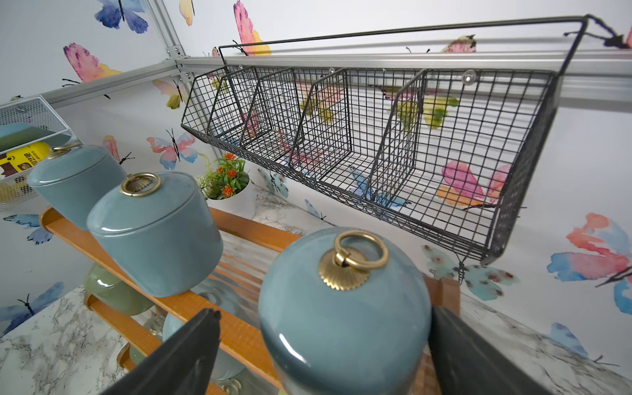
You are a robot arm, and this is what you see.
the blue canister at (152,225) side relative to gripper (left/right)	left
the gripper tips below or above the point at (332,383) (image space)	above
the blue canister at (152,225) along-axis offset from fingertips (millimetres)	65
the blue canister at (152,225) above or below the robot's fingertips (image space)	above
